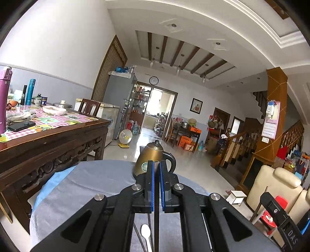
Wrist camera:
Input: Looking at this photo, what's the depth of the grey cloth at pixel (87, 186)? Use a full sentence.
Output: The grey cloth at pixel (87, 186) lies at roughly 0.41 meters from the camera.
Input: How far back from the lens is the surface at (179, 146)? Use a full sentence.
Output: From where the picture was taken, the surface at (179, 146) is about 4.51 meters away.
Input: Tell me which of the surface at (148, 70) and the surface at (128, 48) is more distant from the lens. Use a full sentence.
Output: Of the two, the surface at (148, 70) and the surface at (128, 48), the farther is the surface at (148, 70).
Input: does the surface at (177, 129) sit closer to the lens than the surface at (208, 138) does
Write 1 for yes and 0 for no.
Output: 1
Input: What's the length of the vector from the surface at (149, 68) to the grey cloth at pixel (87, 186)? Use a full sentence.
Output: The actual distance between the surface at (149, 68) and the grey cloth at pixel (87, 186) is close to 4.93 meters.
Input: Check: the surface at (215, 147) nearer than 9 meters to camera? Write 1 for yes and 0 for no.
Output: 1
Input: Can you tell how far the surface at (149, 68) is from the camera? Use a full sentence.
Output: From where the picture was taken, the surface at (149, 68) is about 4.40 meters away.
